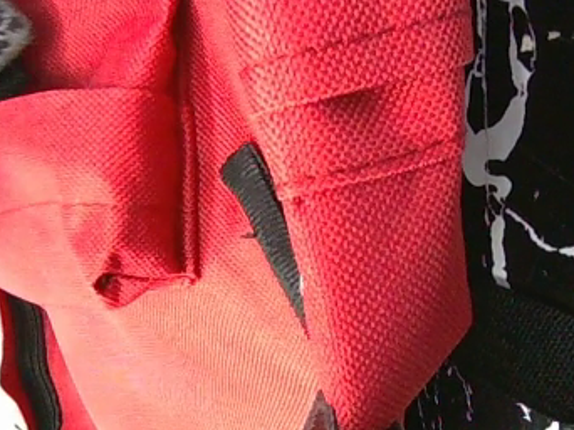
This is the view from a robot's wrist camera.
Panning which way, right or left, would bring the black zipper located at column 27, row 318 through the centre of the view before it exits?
left
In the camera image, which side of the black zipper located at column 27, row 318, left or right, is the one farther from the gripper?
left
